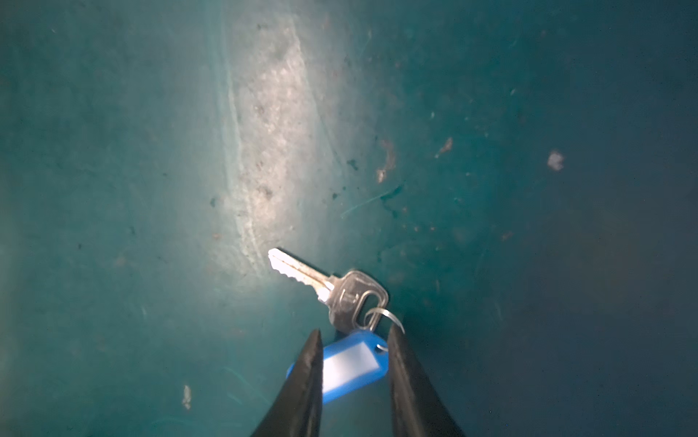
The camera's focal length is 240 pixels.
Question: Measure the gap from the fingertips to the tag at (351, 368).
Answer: about 1.6 cm

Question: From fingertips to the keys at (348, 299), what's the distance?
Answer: about 1.4 cm

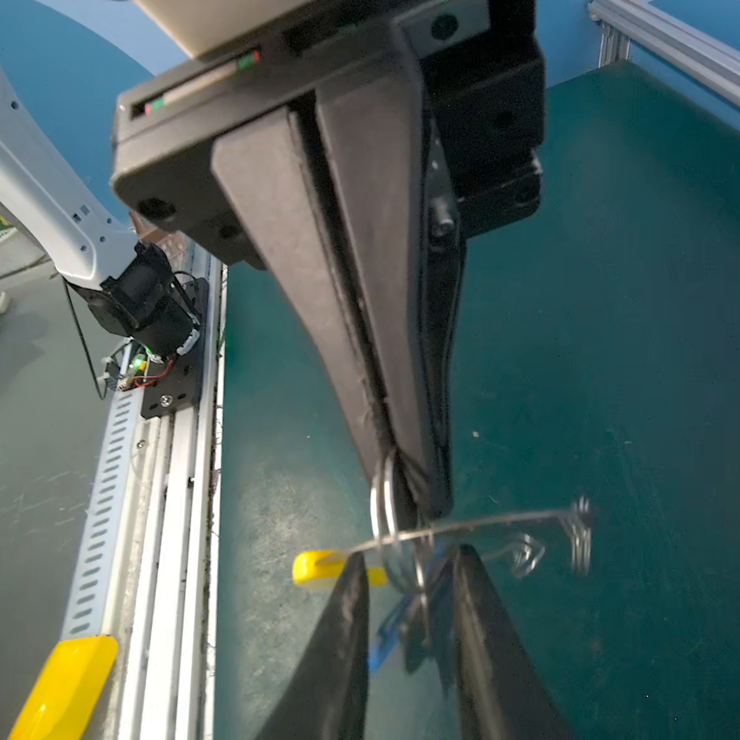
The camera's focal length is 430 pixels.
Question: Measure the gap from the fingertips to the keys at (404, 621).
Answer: about 1.8 cm

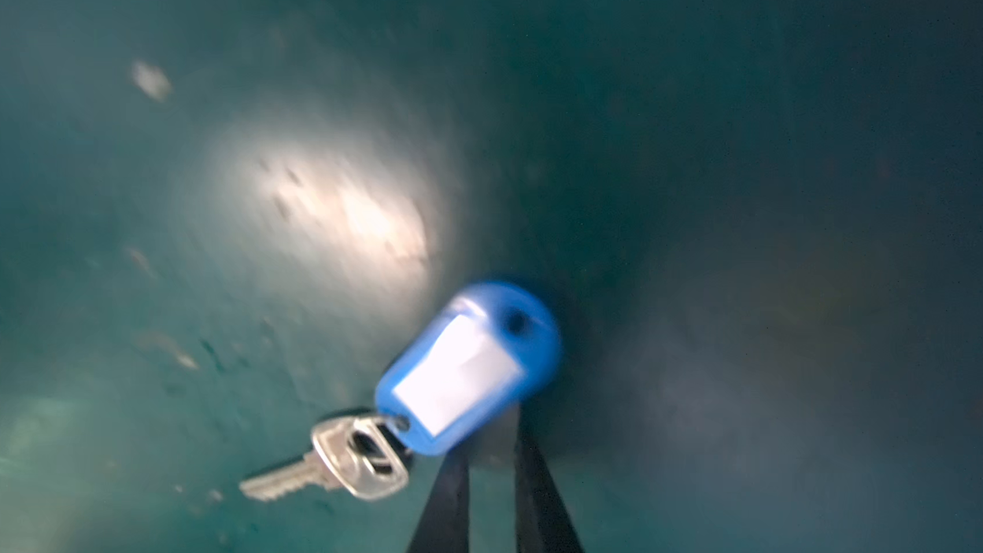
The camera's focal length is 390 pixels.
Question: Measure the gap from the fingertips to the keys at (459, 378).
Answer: about 2.9 cm

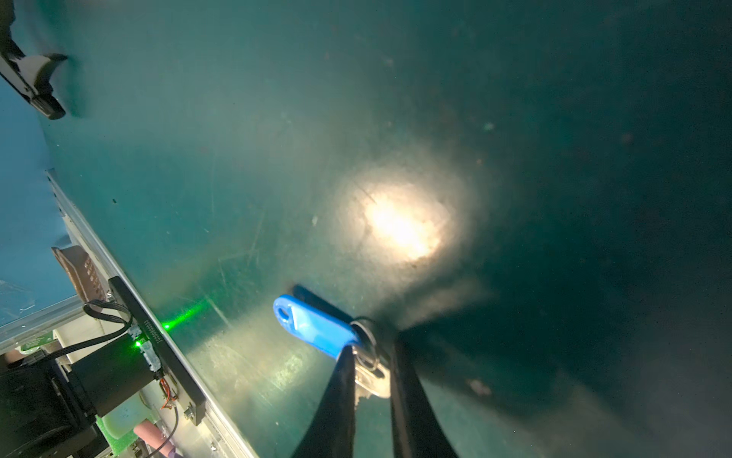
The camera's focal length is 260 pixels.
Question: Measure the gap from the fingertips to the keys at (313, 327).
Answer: about 2.8 cm

